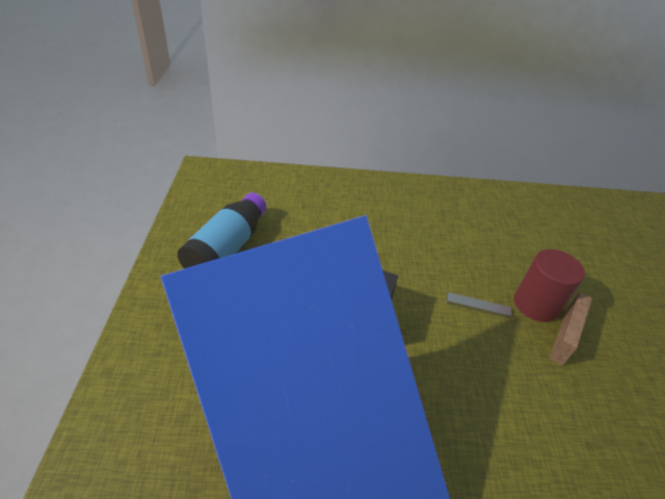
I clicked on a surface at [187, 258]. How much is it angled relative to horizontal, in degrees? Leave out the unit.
90
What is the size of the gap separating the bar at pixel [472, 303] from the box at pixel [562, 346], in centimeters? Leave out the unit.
4.9
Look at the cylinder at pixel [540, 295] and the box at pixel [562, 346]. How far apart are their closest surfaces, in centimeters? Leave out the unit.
0.6
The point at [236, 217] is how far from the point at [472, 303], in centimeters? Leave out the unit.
28.1
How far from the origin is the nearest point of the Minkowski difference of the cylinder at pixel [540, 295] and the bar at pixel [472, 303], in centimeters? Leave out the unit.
1.0
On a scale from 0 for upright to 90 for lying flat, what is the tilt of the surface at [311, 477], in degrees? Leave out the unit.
46
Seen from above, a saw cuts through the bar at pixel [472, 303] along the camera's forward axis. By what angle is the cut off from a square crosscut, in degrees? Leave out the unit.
14
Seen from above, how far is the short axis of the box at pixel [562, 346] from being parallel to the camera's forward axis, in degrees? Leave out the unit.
56
